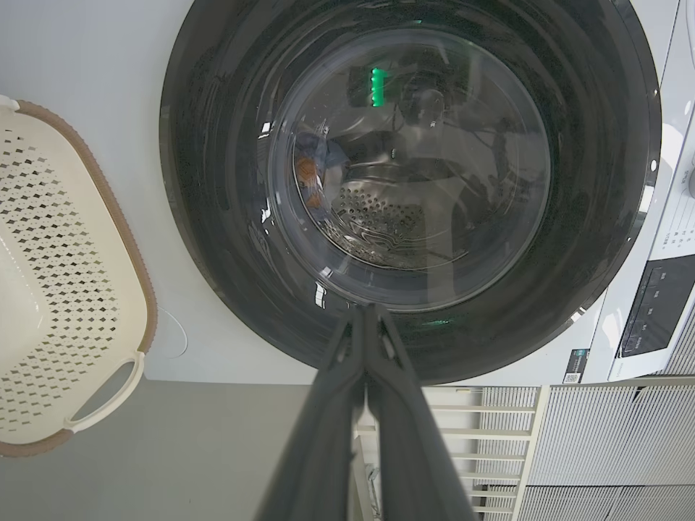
* **the clothes located at 310,171 depth estimate (centimeters):** 39.0
* **depth of the spot at pixel 544,265 (centimeters):** 34.4
* **more distant: the spot at pixel 420,332 or the spot at pixel 226,167:** spot at pixel 420,332
